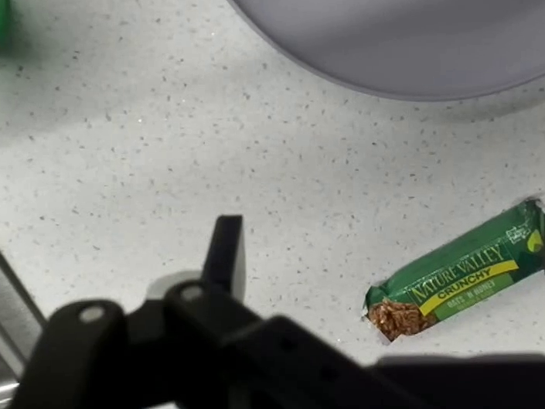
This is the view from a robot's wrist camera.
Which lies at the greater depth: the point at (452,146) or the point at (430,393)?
the point at (452,146)
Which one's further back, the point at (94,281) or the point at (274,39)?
the point at (94,281)
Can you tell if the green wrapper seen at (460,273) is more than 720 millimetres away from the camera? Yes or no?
no
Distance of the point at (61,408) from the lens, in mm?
85 millimetres
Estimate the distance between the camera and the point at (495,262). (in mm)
343 millimetres
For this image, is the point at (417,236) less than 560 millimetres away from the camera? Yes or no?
yes
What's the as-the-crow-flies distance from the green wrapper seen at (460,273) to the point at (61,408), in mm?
301 millimetres
